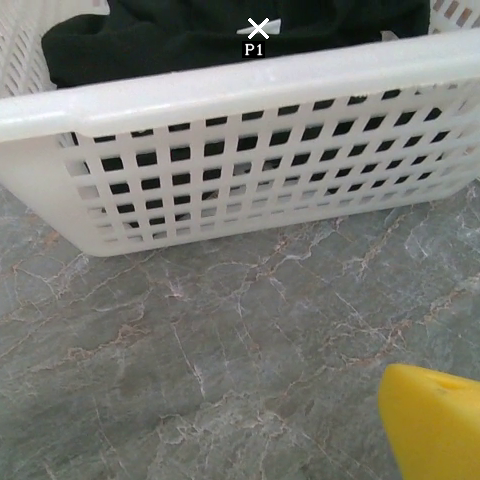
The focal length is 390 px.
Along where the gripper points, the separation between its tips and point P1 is 15 cm.
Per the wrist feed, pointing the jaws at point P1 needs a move up.
